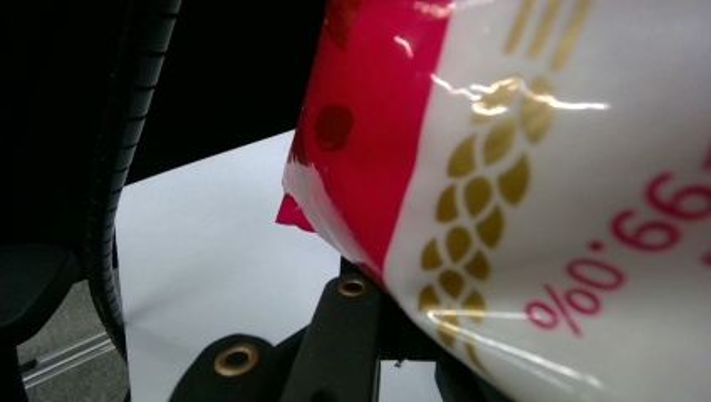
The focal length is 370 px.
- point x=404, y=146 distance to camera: 67 mm.
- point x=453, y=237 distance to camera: 64 mm.
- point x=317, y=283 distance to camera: 236 mm.
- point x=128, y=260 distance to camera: 281 mm.
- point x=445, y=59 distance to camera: 61 mm.
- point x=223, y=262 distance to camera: 266 mm.
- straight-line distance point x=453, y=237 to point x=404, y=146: 18 mm.
